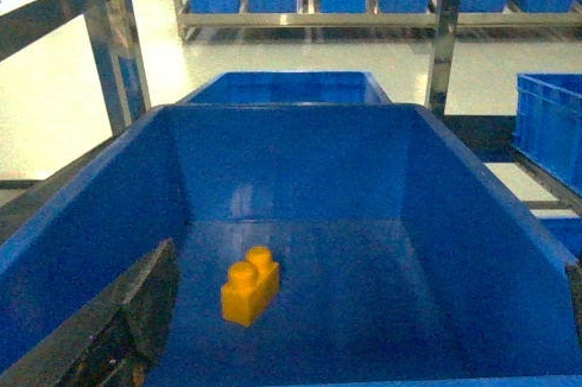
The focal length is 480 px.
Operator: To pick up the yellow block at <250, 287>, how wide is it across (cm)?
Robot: roughly 7.6 cm
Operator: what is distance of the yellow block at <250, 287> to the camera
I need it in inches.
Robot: Somewhere near 18.5 in.
